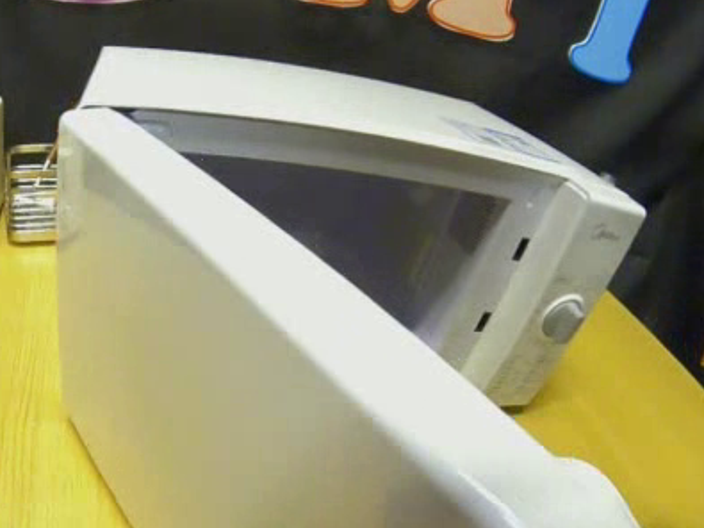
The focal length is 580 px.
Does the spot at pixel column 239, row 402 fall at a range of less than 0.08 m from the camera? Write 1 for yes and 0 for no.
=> 0
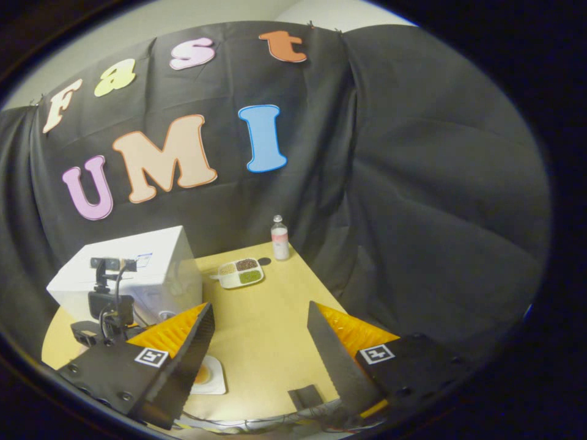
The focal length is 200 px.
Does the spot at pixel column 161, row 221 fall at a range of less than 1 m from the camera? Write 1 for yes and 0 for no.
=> 1
